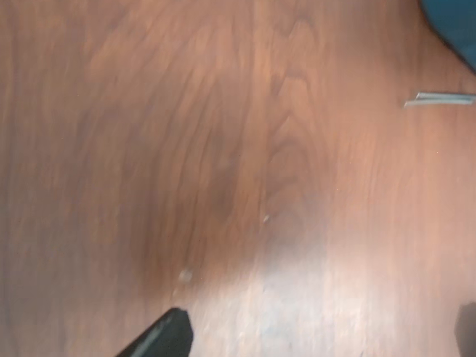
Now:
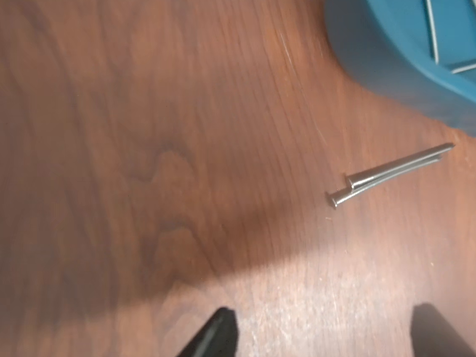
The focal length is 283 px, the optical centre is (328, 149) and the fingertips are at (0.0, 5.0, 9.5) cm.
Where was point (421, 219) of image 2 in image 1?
[455, 141]
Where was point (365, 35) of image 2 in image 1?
out of view
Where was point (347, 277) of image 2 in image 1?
[401, 165]
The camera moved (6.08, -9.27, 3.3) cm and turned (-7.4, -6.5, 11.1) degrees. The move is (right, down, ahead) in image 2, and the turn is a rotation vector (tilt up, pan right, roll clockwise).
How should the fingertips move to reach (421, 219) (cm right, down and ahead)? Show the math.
In image 1: (455, 141)
Lens distortion: small
Without the rotation = (455, 141) rotated by (7.4, 6.5, -11.1) degrees = (490, 73)
Disparity in y = 73 - 219 = -146 px
Pixels from centre = 73 - 149 = -76 px
Depth = (focal length × move down - pixels from centre × move ahead) / disparity = (283 × (-9.27) - (-76) × 3.3) / (-146) = (-2623.41 - (-250.8)) / (-146) = -2372.61 / (-146) = 16.3 cm
Right of the camera ≈ 5.3 cm
Down from the camera ≈ 3.7 cm
From the fingertips = (right, down, depth) - fingertips = (5.3, 3.7, 16.3) - (0.0, 5.0, 9.5) = (5.3, -1.3, 6.8) cm
Between the fingers? no
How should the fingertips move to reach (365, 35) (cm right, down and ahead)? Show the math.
In image 1: out of view, so can't triangulate
Depth ≈ 10.1 cm
Right of the camera ≈ 1.3 cm
Down from the camera ≈ -3.8 cm
From the fingertips = (right, down, depth) - fingertips = (1.3, -3.8, 10.1) - (0.0, 5.0, 9.5) = (1.3, -8.8, 0.6) cm
Between the fingers? no
